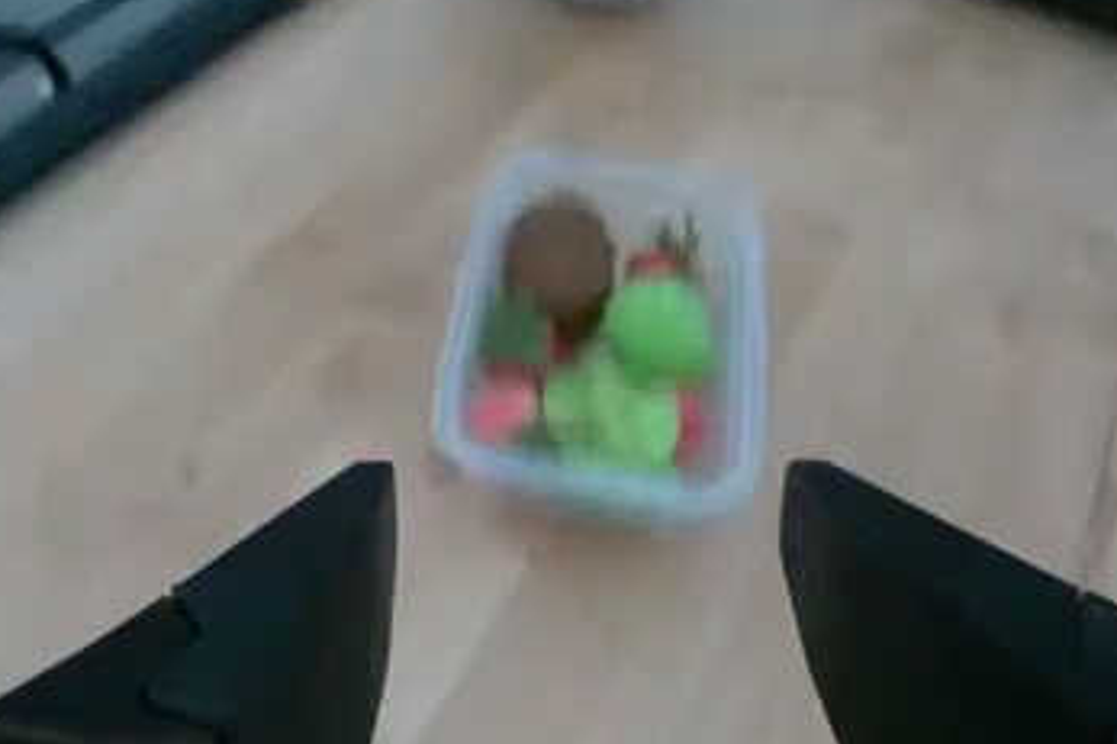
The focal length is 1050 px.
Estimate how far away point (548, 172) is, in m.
0.472
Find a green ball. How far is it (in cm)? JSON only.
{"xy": [658, 314], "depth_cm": 42.4}
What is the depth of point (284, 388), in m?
0.443
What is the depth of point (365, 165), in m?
0.538
